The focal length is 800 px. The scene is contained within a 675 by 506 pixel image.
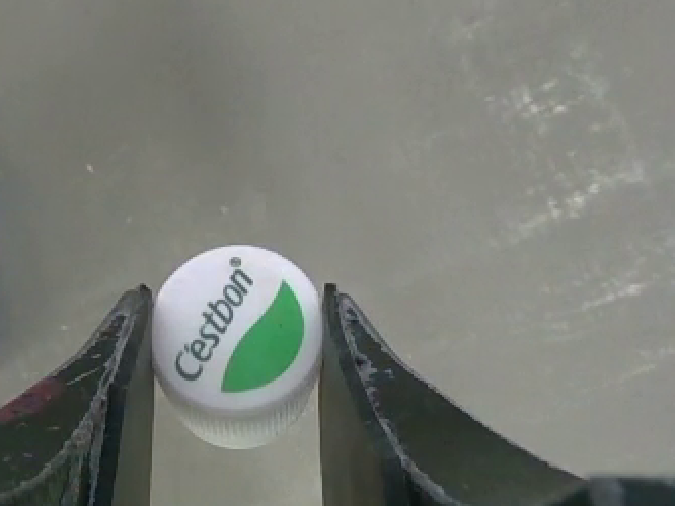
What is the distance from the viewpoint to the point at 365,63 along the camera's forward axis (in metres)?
0.23

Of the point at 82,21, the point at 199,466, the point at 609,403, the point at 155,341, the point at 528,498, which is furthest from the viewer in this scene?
the point at 609,403

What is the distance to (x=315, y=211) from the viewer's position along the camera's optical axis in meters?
0.24

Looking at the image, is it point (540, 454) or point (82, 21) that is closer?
point (82, 21)

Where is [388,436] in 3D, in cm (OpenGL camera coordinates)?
(0.5, -1.9, -8.5)

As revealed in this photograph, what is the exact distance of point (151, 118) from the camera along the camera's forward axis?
0.762 feet

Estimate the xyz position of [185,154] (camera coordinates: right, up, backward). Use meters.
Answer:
(-0.046, 0.030, -0.235)

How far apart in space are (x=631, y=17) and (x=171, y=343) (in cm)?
16.6

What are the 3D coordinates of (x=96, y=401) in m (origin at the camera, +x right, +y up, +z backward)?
(-0.028, -0.017, -0.092)

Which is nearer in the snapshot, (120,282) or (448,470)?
(448,470)

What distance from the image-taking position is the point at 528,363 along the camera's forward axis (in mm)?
246

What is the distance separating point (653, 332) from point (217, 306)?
6.27 inches

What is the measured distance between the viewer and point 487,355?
0.25 metres

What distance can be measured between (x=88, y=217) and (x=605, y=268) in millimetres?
155

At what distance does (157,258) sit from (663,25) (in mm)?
161

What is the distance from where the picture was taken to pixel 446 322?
0.801 ft

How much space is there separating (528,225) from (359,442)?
0.542ft

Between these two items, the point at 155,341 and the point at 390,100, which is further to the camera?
the point at 390,100

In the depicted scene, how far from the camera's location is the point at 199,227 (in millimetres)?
239

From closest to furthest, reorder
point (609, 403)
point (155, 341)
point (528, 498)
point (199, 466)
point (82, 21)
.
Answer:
point (528, 498) → point (199, 466) → point (155, 341) → point (82, 21) → point (609, 403)

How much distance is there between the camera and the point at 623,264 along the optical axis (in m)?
0.24

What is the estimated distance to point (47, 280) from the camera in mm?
244

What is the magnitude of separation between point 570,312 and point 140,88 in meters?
0.14
